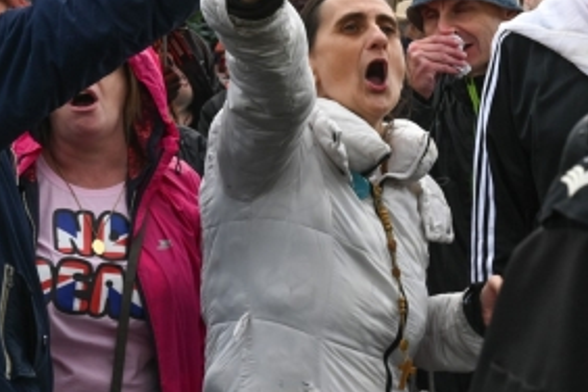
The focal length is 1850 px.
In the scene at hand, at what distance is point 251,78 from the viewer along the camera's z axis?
3.45 metres

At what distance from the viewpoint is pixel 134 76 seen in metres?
4.52

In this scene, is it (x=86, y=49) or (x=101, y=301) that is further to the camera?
(x=101, y=301)

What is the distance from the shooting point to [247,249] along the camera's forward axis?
3787 millimetres

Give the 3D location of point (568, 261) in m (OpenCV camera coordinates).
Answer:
(0.25, 0.06, 1.67)

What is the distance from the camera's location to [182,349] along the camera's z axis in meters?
4.22

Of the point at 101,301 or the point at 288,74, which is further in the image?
the point at 101,301

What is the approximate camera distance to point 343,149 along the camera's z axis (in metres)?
3.82

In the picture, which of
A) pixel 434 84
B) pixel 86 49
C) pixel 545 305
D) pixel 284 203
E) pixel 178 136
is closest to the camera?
pixel 545 305

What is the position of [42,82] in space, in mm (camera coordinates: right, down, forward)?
(-432, -195, 3170)

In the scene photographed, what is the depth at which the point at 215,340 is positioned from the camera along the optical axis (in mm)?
3848

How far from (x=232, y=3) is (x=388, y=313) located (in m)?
0.88

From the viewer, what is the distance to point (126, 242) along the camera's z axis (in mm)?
4307

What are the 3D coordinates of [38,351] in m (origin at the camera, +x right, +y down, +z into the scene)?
(-0.48, 0.29, 3.45)

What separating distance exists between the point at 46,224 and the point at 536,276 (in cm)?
275

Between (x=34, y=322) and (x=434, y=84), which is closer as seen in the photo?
(x=34, y=322)

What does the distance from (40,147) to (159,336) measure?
604 millimetres

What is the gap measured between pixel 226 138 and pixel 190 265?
69 cm

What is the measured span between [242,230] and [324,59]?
0.58 metres

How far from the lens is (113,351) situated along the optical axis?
419 centimetres

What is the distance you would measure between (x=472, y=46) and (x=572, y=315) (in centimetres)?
424

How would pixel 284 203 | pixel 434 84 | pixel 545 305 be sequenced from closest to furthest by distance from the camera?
pixel 545 305 < pixel 284 203 < pixel 434 84

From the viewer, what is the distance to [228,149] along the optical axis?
12.2 feet
